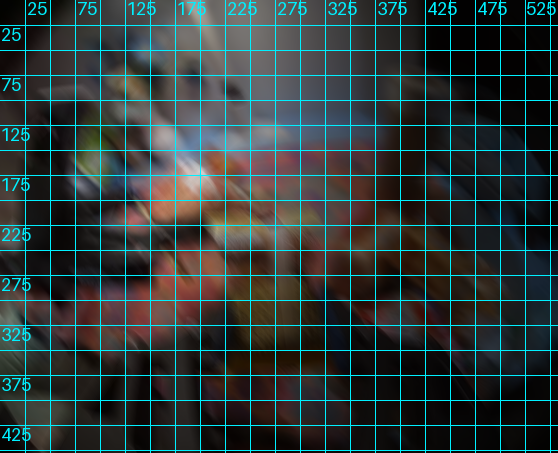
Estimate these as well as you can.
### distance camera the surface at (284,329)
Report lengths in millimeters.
Estimated at 94 mm.

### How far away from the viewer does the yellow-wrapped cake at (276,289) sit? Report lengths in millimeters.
Looks like 99 mm.

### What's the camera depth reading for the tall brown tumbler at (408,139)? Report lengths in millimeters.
It's roughly 165 mm from the lens.

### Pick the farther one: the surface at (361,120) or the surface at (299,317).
The surface at (361,120) is deeper.

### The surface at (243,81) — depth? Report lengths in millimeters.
Depth: 377 mm.

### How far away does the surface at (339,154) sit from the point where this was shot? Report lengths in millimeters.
349 mm, roughly.

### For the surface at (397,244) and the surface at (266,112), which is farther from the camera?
It's the surface at (266,112).

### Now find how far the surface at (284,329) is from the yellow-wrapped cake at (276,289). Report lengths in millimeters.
approx 20 mm

